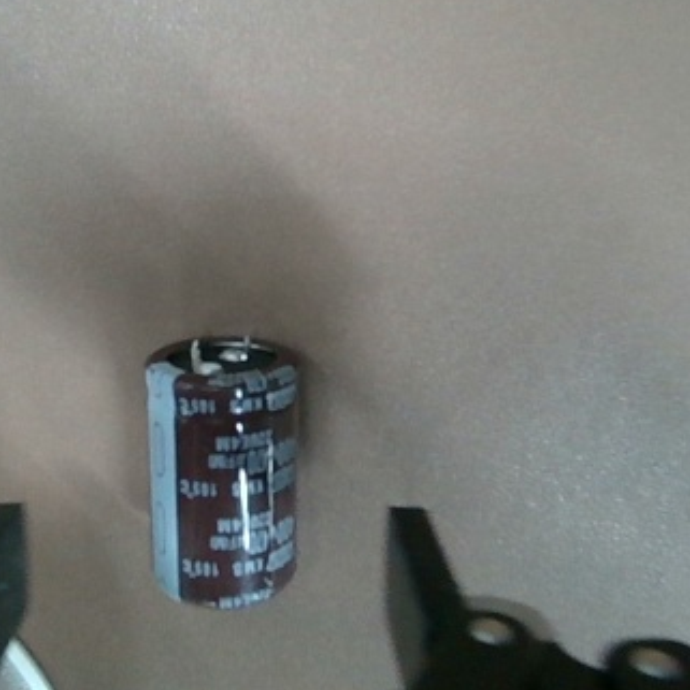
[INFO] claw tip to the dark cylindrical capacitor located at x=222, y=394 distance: 38 mm
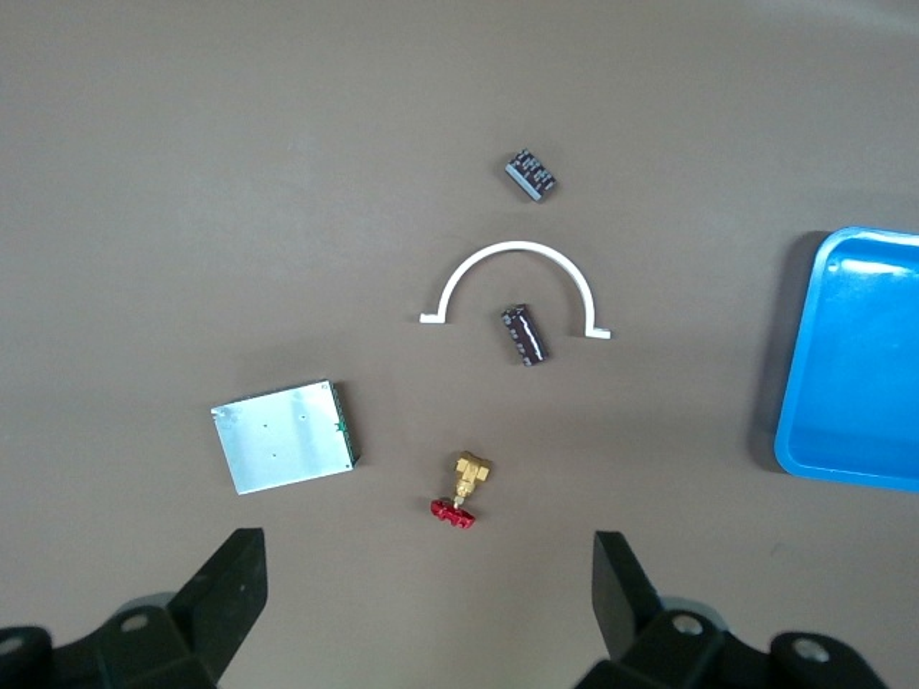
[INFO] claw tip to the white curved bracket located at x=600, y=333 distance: 446 mm
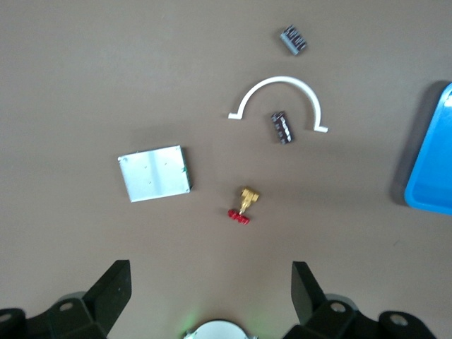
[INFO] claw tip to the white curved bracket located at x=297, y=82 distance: 449 mm
